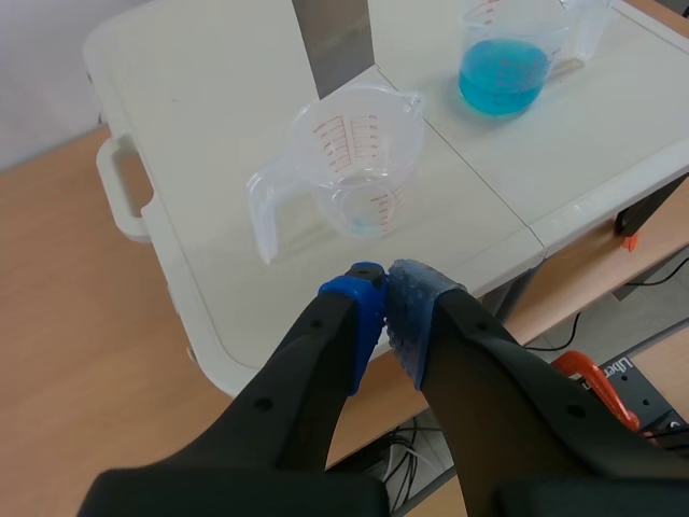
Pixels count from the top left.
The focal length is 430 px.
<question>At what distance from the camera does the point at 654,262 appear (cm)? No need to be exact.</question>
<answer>That's 53cm.</answer>
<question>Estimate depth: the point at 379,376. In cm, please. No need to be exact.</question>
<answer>50cm.</answer>
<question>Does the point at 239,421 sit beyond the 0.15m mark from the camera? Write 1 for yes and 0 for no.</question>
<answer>0</answer>
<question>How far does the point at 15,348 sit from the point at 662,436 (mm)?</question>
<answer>Just about 778mm.</answer>
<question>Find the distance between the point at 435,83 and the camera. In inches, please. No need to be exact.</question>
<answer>It's about 16in away.</answer>
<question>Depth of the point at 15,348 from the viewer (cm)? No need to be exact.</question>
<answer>It's 57cm away.</answer>
